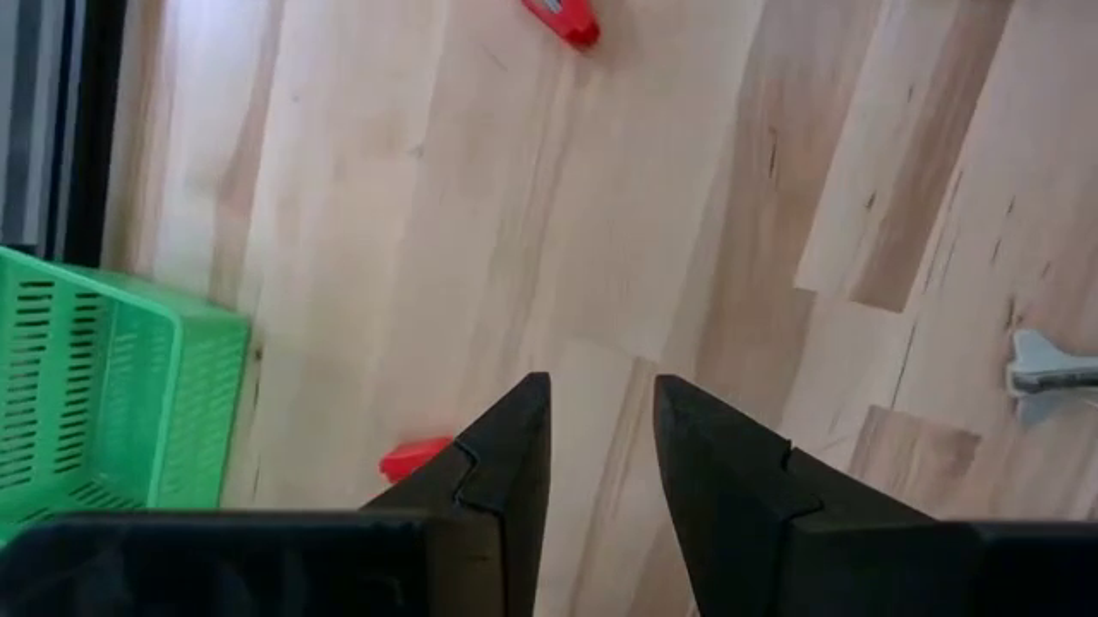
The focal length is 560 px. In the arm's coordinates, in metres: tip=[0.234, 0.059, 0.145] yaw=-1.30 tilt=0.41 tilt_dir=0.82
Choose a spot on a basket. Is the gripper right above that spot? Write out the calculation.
Basket: at (120, 350)
Going straight down, the gripper lands at: (648, 355)
Gap right in the image ~ -0.301 m
Gap up in the image ~ -0.001 m
Image right, in the arm's axes = (cos(yaw), sin(yaw)) = (cos(-1.30), sin(-1.30)) = (0.267, -0.964)
Image up, in the arm's axes = (-sin(yaw), cos(yaw)) = (0.964, 0.267)
Move = gap right * image right + gap up * image up = -0.301 * (0.267, -0.964) + (-0.001) * (0.964, 0.267) = (-0.081, 0.290) m
New position = tip + move = (0.234, 0.059) + (-0.081, 0.290) = (0.153, 0.349) m
Length of the move = sqrt((-0.081)**2 + 0.290**2) = 0.301 m
Lined up (within 0.02 m)? 0.301 >= 0.02, so no
